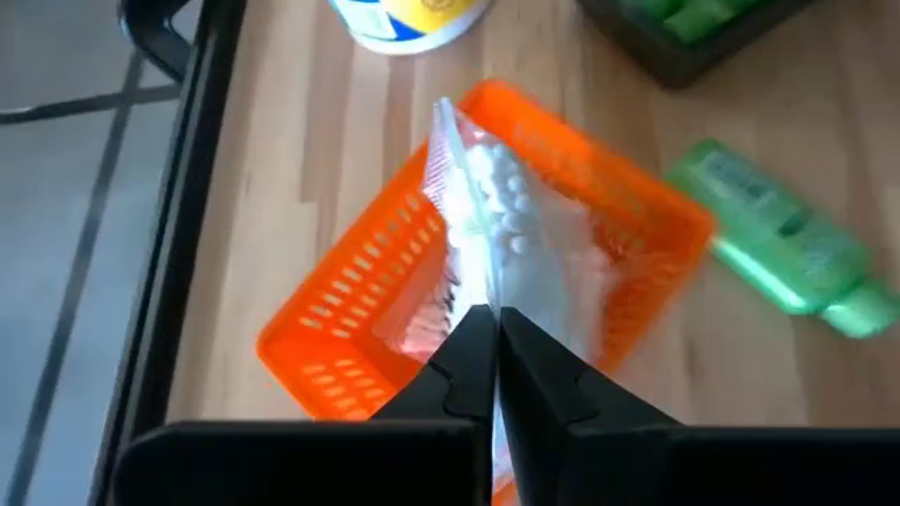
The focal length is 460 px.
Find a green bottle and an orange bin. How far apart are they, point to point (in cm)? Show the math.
Green bottle: pixel (779, 243), depth: about 17.8 cm
Orange bin: pixel (329, 359), depth: about 21.0 cm
Difference across the image: about 19.3 cm
Depth difference = 21.0 - 17.8 = 3.2 cm
Total distance = sqrt(difference across the image^2 + depth difference^2) = sqrt(19.3^2 + 3.2^2) = 19.6 cm
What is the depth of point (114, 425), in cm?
24.6
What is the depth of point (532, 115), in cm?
18.7
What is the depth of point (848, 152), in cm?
20.3
